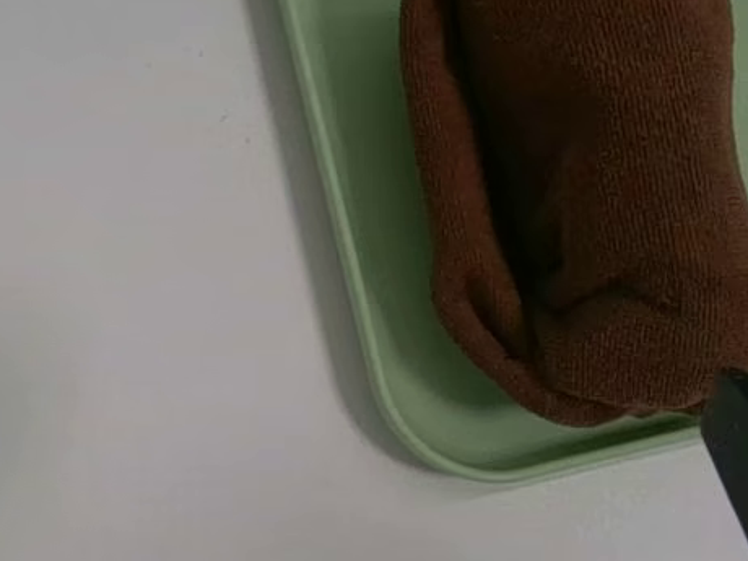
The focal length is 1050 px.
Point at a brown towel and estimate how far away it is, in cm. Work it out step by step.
Location: (604, 293)
Endpoints: (423, 181), (732, 135)
Apparent size = sqrt((732 - 423)**2 + (181 - 135)**2) = 312 px
Real size ~ 7.2 cm
Distance from the camera = focal length * real size / apparent size = 1050 * 7.2 / 312 = 24.2 cm
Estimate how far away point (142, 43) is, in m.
0.29
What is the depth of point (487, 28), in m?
0.26
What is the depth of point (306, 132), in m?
0.30
